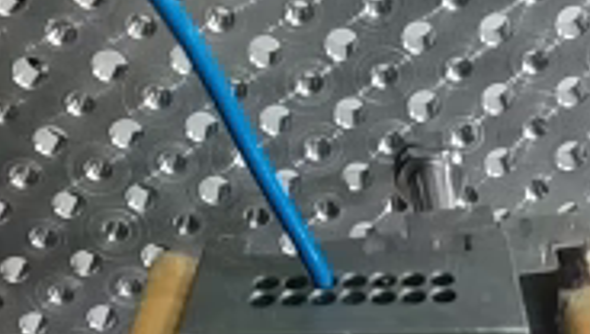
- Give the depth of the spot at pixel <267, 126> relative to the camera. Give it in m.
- about 0.263 meters
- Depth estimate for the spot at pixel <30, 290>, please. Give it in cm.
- about 29.2 centimeters
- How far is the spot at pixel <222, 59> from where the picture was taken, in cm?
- about 25.4 centimeters
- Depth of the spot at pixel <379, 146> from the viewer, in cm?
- about 26.4 centimeters
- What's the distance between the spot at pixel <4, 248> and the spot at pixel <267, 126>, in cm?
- about 8.5 centimeters
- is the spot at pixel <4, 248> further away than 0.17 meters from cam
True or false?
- true
